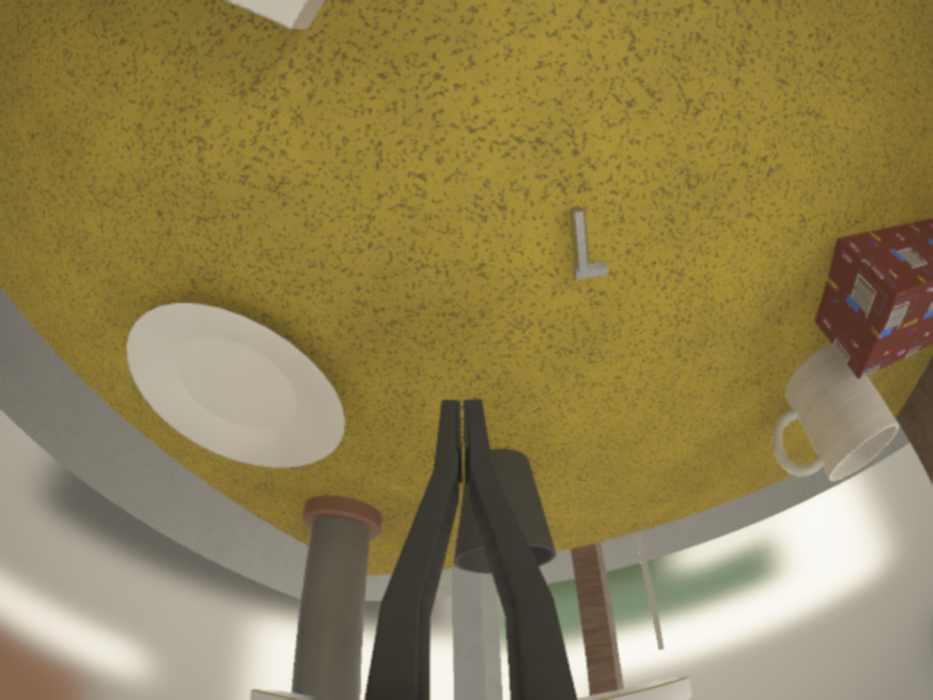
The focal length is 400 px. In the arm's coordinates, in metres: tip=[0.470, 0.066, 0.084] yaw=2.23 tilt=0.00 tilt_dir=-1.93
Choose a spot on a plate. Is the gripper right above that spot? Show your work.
Plate: at (233, 385)
Where the gripper would land: (459, 266)
Gap right in the image ≈ -0.167 m
Gap up in the image ≈ -0.087 m
Image right, in the arm's axes = (cos(yaw), sin(yaw)) = (cos(2.23), sin(2.23)) = (-0.612, 0.790)
Image up, in the arm's axes = (-sin(yaw), cos(yaw)) = (-0.790, -0.612)
Move = gap right * image right + gap up * image up = -0.167 * (-0.612, 0.790) + (-0.087) * (-0.790, -0.612) = (0.171, -0.079) m
Goal = tip + move = (0.470, 0.066) + (0.171, -0.079) = (0.641, -0.013) m
Length of the move = sqrt(0.171^2 + (-0.079)^2) = 0.188 m
Lined up (within 0.02 m)? 0.188 >= 0.02, so no
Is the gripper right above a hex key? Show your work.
Hex key: at (582, 247)
Where the gripper would land: (459, 266)
Gap right in the image ≈ 0.062 m
Gap up in the image ≈ 0.016 m
Image right, in the arm's axes = (cos(yaw), sin(yaw)) = (cos(2.23), sin(2.23)) = (-0.612, 0.790)
Image up, in the arm's axes = (-sin(yaw), cos(yaw)) = (-0.790, -0.612)
Move = gap right * image right + gap up * image up = 0.062 * (-0.612, 0.790) + 0.016 * (-0.790, -0.612) = (-0.051, 0.039) m
Goal = tip + move = (0.470, 0.066) + (-0.051, 0.039) = (0.419, 0.105) m
Length of the move = sqrt((-0.051)^2 + 0.039^2) = 0.064 m
Lined up (within 0.02 m)? 0.064 >= 0.02, so no
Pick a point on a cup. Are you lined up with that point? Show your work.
Cup: at (524, 506)
Where the gripper would land: (459, 266)
Gap right in the image ≈ 0.044 m
Gap up in the image ≈ -0.167 m
Image right, in the arm's axes = (cos(yaw), sin(yaw)) = (cos(2.23), sin(2.23)) = (-0.612, 0.790)
Image up, in the arm's axes = (-sin(yaw), cos(yaw)) = (-0.790, -0.612)
Move = gap right * image right + gap up * image up = 0.044 * (-0.612, 0.790) + (-0.167) * (-0.790, -0.612) = (0.105, 0.137) m
Goal = tip + move = (0.470, 0.066) + (0.105, 0.137) = (0.575, 0.203) m
Length of the move = sqrt(0.105^2 + 0.137^2) = 0.173 m
Lined up (within 0.02 m)? 0.173 >= 0.02, so no
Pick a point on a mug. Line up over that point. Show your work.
Mug: at (834, 416)
Where the gripper would land: (459, 266)
Gap right in the image ≈ 0.299 m
Gap up in the image ≈ -0.085 m
Image right, in the arm's axes = (cos(yaw), sin(yaw)) = (cos(2.23), sin(2.23)) = (-0.612, 0.790)
Image up, in the arm's axes = (-sin(yaw), cos(yaw)) = (-0.790, -0.612)
Move = gap right * image right + gap up * image up = 0.299 * (-0.612, 0.790) + (-0.085) * (-0.790, -0.612) = (-0.116, 0.288) m
Goal = tip + move = (0.470, 0.066) + (-0.116, 0.288) = (0.354, 0.354) m
Length of the move = sqrt((-0.116)^2 + 0.288^2) = 0.310 m
Lined up before the move (within 0.02 m)? 0.310 >= 0.02, so no
